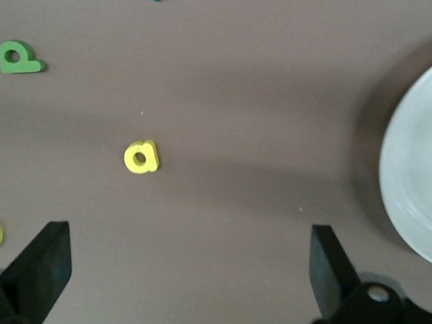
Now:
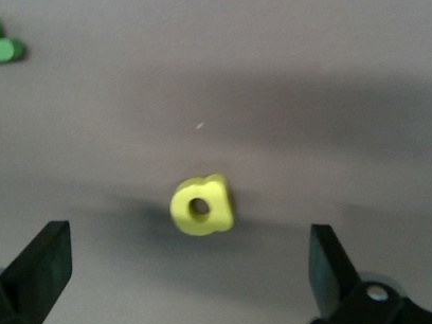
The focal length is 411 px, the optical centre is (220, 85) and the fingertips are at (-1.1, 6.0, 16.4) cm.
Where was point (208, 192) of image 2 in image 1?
[145, 149]
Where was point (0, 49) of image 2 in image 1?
[33, 65]
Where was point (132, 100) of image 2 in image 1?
[105, 96]
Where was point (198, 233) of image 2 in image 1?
[138, 172]
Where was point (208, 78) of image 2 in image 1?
[147, 87]
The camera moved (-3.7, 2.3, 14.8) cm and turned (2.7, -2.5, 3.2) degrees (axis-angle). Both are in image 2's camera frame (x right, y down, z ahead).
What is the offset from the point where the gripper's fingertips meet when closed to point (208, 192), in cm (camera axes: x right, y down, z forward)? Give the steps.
Match in image 1: (145, 149)
Lens distortion: small
Without the rotation = (145, 149) rotated by (-2.7, 2.5, -3.2) degrees = (167, 172)
Parallax in x = 167 - 208 = -41 px
Pixels from centre = 167 - 220 = -53 px
Depth = (focal length × move right - pixels from centre × move ahead) / parallax = (411 × (-3.7) - (-53) × 14.8) / (-41) = (-1520.7 - (-784.4)) / (-41) = -736.3 / (-41) = 18.0 cm
Right of the camera = (x - centre x) × depth / focal length = (208 - 220) × 18.0 / 411 = -0.5 cm
Down from the camera = (y - centre y) × depth / focal length = (192 - 85) × 18.0 / 411 = 4.7 cm
From the fingertips = (right, down, depth) - fingertips = (-0.5, 4.7, 18.0) - (-1.1, 6.0, 16.4) = (0.6, -1.3, 1.6) cm
Is that point where the fingertips would close? no
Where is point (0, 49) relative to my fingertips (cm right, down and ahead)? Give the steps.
Match in image 1: (33, 65)
Lens distortion: small
Without the rotation = (33, 65) rotated by (-2.7, 2.5, -3.2) degrees = (54, 94)
Parallax in x = 54 - 0 = 54 px
Pixels from centre = 54 - 220 = -166 px
Depth = (focal length × move right - pixels from centre × move ahead) / parallax = (411 × (-3.7) - (-166) × 14.8) / 54 = (-1520.7 - (-2456.8)) / 54 = 936.1 / 54 = 17.3 cm
Right of the camera = (x - centre x) × depth / focal length = (0 - 220) × 17.3 / 411 = -9.3 cm
Down from the camera = (y - centre y) × depth / focal length = (49 - 85) × 17.3 / 411 = -1.5 cm
From the fingertips = (right, down, depth) - fingertips = (-9.3, -1.5, 17.3) - (-1.1, 6.0, 16.4) = (-8.2, -7.5, 0.9) cm
Is that point where the fingertips would close? no
